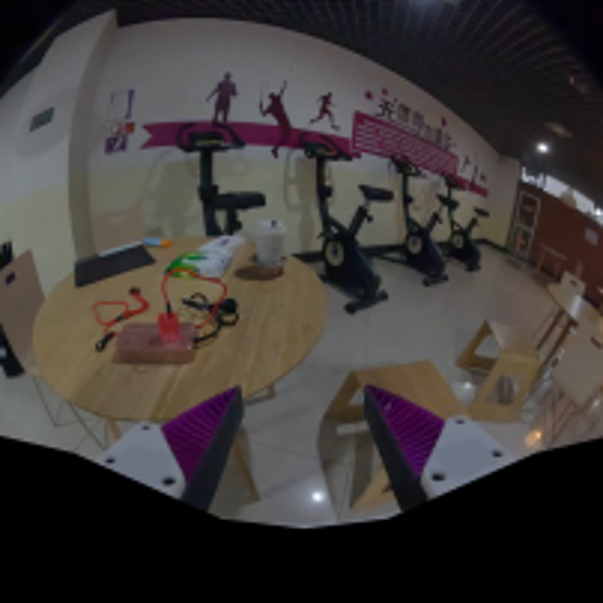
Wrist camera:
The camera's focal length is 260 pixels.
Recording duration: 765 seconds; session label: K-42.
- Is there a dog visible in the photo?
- No, there is no dog.
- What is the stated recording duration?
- The stated recording duration is 765 seconds.
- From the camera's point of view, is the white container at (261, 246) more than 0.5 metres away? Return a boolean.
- true
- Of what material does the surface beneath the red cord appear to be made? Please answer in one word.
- Wood
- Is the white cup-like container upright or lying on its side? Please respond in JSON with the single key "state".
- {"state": "upright"}
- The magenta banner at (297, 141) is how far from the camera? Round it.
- roughly 2.2 metres
